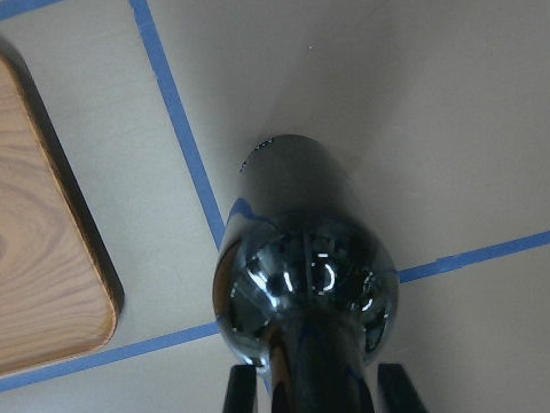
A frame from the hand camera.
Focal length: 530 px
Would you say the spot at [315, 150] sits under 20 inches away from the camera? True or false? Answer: True.
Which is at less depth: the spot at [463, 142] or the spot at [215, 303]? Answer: The spot at [215, 303].
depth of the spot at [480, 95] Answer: 13.0 inches.
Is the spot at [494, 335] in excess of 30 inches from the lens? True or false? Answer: False.
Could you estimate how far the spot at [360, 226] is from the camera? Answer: 8.3 inches.
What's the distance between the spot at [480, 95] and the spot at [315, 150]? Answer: 4.4 inches.
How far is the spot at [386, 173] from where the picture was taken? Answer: 13.6 inches.
